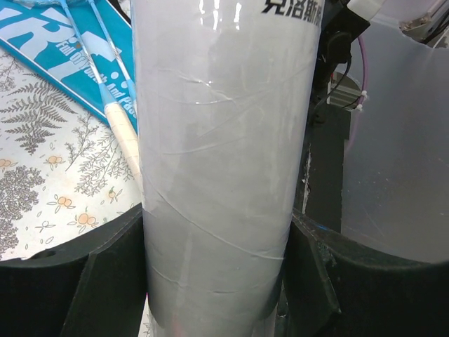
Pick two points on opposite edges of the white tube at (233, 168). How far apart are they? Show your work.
Real span ≈ 5.3 cm
Edge pixels: (142, 168), (297, 168)
Apparent span = 297 − 142 = 155 px
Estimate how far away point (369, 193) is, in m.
0.408
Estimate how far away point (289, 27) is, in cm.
7.1
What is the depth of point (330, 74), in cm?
46.3
